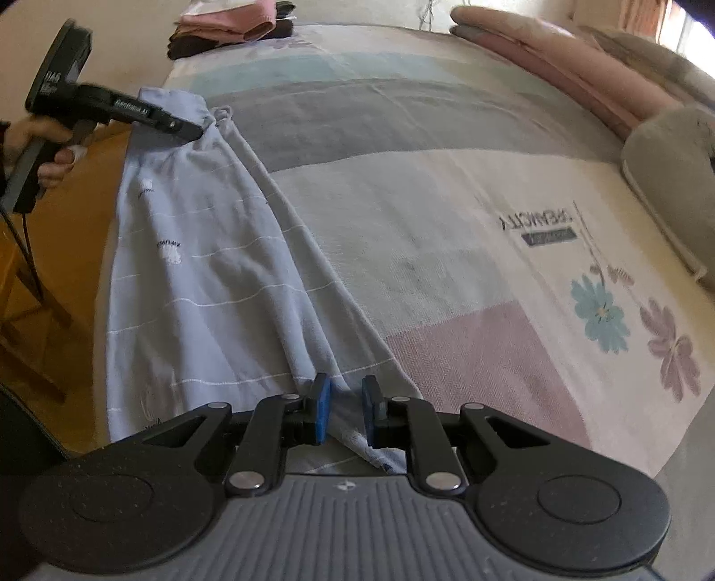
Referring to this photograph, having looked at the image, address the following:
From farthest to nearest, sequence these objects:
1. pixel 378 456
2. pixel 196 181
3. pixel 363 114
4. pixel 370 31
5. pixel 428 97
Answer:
pixel 370 31, pixel 428 97, pixel 363 114, pixel 196 181, pixel 378 456

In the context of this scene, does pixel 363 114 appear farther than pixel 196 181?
Yes

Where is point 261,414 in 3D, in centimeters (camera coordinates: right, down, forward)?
(-2.3, 2.8, 8.4)

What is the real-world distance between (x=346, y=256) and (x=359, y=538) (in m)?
0.18

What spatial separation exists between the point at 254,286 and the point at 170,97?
0.26 metres

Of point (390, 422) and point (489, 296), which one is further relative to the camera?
point (489, 296)

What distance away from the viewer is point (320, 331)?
0.17 meters

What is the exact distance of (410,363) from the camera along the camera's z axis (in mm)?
175

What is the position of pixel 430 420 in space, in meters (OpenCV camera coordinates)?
(0.022, 0.029, 0.083)

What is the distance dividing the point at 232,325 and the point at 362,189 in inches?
5.91

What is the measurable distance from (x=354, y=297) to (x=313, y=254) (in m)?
0.04

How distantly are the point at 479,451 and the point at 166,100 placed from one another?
0.38m

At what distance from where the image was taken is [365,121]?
1.053 feet

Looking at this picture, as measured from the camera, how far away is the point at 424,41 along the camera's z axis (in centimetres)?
66.2

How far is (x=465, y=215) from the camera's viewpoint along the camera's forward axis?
247 mm

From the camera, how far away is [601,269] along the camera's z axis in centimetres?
23.6

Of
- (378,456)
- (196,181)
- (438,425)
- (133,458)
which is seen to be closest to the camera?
(133,458)

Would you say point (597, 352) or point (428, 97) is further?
point (428, 97)

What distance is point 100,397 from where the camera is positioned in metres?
0.15

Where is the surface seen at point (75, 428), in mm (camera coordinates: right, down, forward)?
(-624, 274, 537)

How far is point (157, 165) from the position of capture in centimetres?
25.2

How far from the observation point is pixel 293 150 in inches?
11.02

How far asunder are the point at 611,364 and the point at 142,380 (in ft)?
0.98
